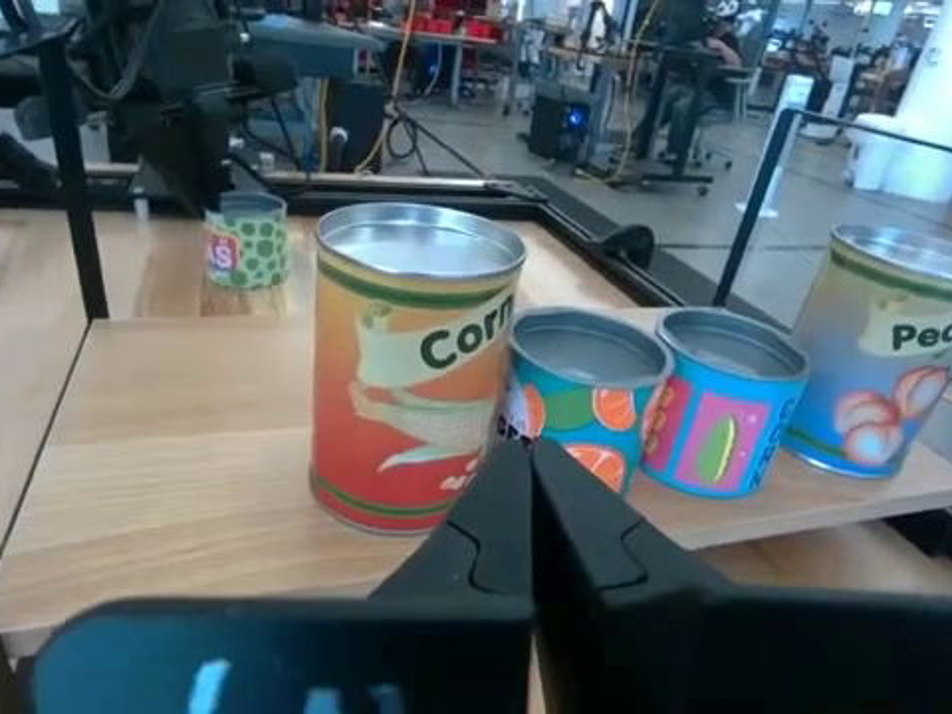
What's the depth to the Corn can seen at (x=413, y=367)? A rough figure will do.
20 cm.
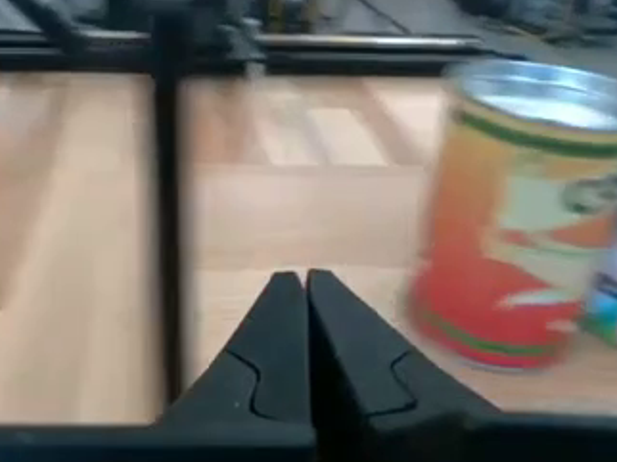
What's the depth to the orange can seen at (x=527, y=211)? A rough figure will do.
20 cm.
